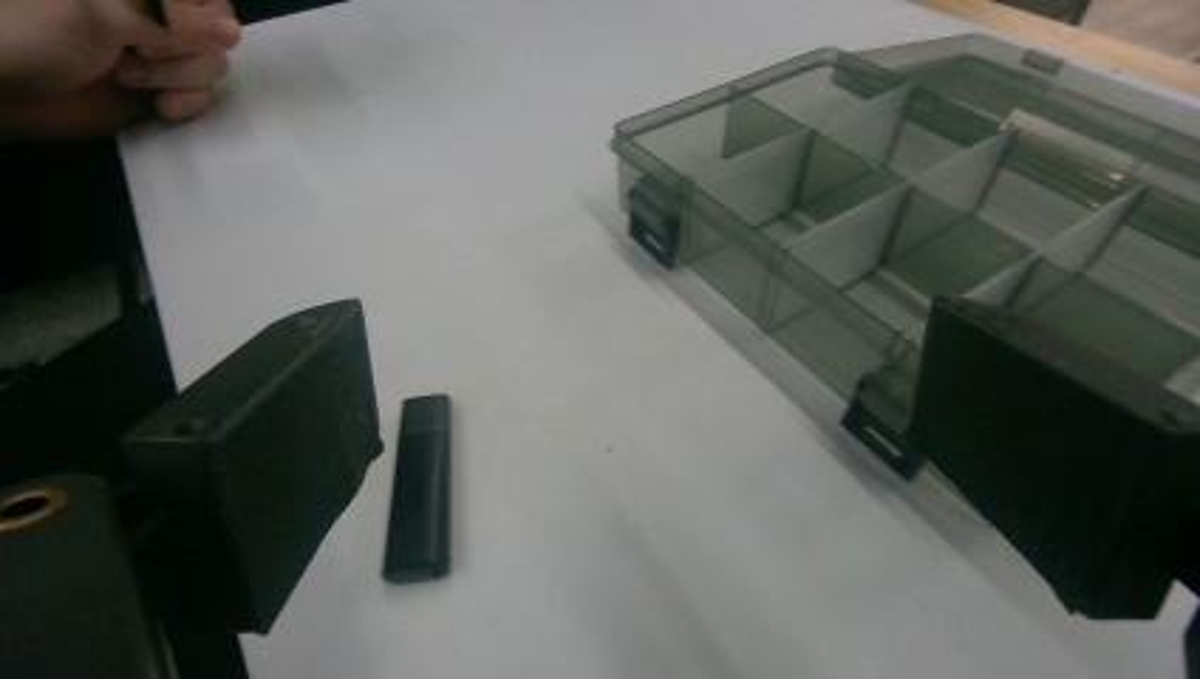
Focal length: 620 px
### What's the dark USB stick at pixel column 417, row 527's width? [millimeters]
16 millimeters

### Tell me the distance from the camera to the dark USB stick at pixel column 417, row 527. [millimeters]
174 millimeters

